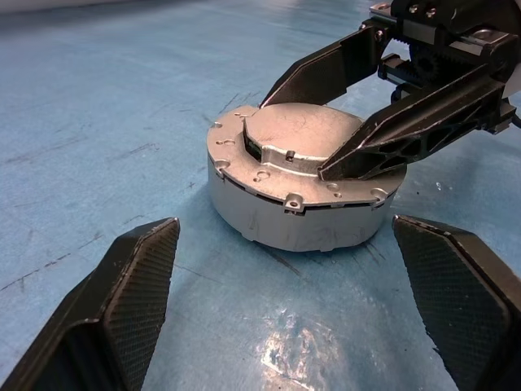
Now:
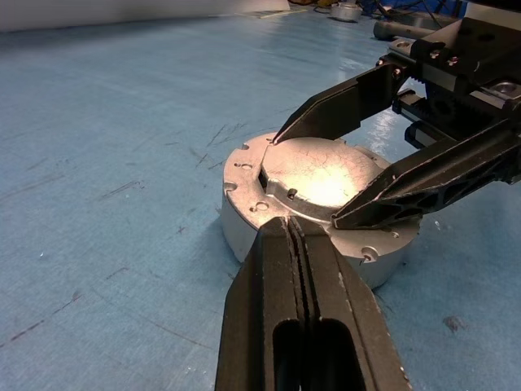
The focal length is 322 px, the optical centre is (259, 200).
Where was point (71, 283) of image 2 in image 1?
[93, 225]
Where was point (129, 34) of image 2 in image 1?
[148, 10]
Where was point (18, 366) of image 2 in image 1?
[51, 285]
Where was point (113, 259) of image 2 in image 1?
[130, 207]
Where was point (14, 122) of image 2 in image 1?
[42, 92]
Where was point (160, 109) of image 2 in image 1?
[176, 80]
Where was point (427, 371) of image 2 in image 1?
[411, 307]
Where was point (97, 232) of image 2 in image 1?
[116, 185]
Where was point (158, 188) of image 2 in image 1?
[172, 149]
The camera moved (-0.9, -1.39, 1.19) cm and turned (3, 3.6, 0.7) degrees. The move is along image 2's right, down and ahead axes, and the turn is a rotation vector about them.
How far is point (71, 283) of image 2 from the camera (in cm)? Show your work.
Match in image 1: (93, 225)
Lens distortion: small
With the camera's turn undone = (93, 225) rotated by (-3, -3.6, -0.7) degrees = (66, 245)
Parallax in y = 245 - 283 = -38 px
Pixels from centre = 245 - 200 = 45 px
Depth = (focal length * move down - pixels from centre * move ahead) / parallax = (322 * (-1.39) - 45 * 1.19) / (-38) = (-447.58 - 53.55) / (-38) = -501.13 / (-38) = 13.2 cm
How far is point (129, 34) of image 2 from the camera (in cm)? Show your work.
Match in image 1: (148, 10)
Lens distortion: small
With the camera's turn undone = (148, 10) rotated by (-3, -3.6, -0.7) degrees = (126, 29)
Parallax in y = 29 - 34 = -5 px, too small to triangulate
Depth by eye ≈ 50.1 cm
